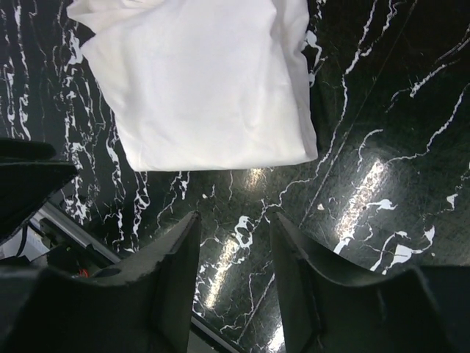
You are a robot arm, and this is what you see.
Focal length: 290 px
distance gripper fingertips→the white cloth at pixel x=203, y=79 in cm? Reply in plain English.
About 14.7 centimetres straight-line.
